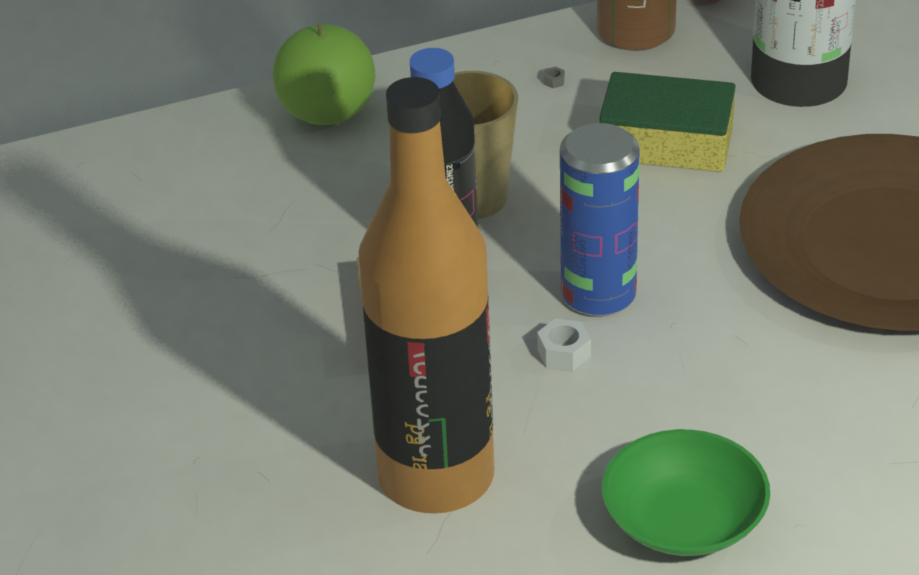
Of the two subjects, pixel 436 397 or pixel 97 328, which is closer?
pixel 436 397

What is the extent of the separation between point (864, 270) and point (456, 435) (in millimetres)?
364

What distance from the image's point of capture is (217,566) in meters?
1.359

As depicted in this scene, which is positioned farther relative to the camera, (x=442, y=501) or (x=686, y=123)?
(x=686, y=123)

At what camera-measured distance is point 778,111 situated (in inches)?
66.67

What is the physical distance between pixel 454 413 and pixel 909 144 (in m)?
0.487

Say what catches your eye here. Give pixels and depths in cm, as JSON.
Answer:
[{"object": "nut", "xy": [553, 77], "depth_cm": 172.3}, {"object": "sponge", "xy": [673, 118], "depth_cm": 162.4}]

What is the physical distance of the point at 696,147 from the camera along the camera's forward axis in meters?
1.626

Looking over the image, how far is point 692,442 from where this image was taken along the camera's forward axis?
1.394 metres

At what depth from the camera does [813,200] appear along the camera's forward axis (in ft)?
5.245

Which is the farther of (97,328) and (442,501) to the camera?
(97,328)

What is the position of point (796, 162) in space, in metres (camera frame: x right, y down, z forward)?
(0.250, -0.093, 1.618)

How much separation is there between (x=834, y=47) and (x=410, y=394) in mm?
531

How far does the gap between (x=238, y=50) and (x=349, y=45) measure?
1.766m

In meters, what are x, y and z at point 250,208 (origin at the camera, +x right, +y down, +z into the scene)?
(-0.155, -0.059, 1.626)

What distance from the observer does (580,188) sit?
1.446 meters

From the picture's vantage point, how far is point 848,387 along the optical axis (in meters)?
1.458

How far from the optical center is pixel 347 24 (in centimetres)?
344.5
